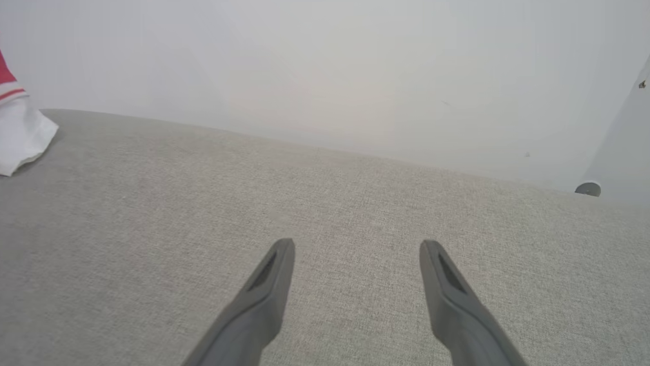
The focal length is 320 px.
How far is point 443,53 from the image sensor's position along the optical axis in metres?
0.470

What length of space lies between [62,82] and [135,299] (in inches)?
29.26

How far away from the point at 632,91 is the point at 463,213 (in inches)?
17.46

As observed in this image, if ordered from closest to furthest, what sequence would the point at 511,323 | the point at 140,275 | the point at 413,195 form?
the point at 511,323 < the point at 140,275 < the point at 413,195

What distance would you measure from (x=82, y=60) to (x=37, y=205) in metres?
0.526

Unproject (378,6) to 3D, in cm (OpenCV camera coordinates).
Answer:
(7.8, -25.6, 46.3)

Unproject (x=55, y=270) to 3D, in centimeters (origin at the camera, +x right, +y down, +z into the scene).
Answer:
(-18.8, 6.1, 23.1)

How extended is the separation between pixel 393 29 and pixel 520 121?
0.806 ft

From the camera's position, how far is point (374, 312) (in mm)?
197

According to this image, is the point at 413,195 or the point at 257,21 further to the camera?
the point at 257,21

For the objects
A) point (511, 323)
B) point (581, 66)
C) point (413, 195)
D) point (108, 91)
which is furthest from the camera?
point (108, 91)

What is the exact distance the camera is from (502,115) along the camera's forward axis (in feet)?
1.607

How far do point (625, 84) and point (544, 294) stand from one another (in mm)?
407

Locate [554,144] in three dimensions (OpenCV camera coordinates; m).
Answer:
(0.370, -0.063, 0.485)

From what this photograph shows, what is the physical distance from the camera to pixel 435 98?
19.98 inches

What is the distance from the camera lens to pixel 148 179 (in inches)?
12.96

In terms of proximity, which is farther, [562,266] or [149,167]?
[149,167]

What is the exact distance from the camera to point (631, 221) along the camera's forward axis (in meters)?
0.287

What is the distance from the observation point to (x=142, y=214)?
27.8 centimetres

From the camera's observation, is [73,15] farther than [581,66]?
Yes

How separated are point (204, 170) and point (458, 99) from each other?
39.0 cm

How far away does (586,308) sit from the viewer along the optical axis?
19.8cm

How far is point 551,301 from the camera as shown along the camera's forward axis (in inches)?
7.98
